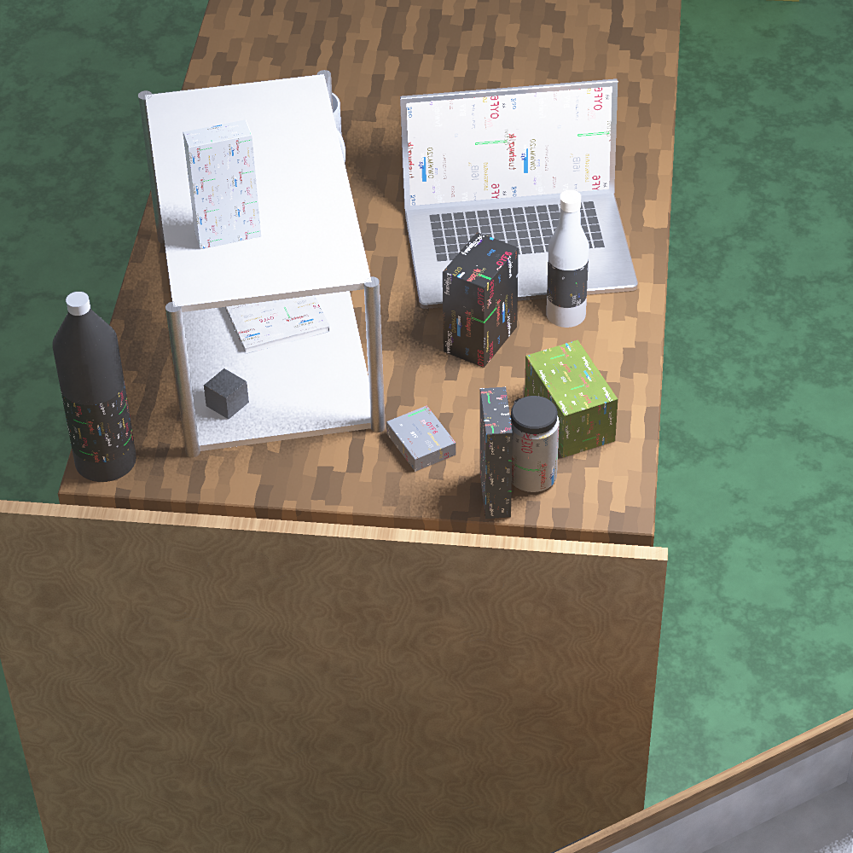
Q: How far does the box at pixel <223, 183> lie from the point of view of this shot? Tell me briefly.
A: Close to 2.97 m.
Q: Relative to the camera, is the cube at pixel <226, 393> nearer than the point at <808, 192>? True or false?
A: true
Q: Looking at this photo, what's the depth of the point at <278, 73>? Tell me briefly.
A: Roughly 3.78 m.
